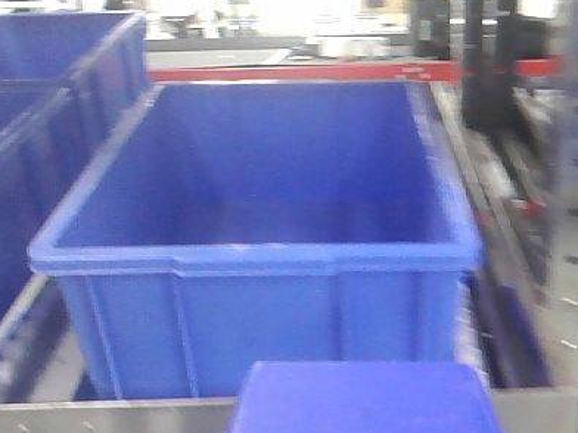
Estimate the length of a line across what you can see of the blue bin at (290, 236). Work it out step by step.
Actual size: about 36.8 cm
Edges: (32, 245), (473, 230)
Apparent size = sqrt((473 - 32)^2 + (245 - 230)^2) = 441 px
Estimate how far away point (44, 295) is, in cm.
81.9
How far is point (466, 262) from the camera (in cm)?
61.4
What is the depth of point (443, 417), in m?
0.104
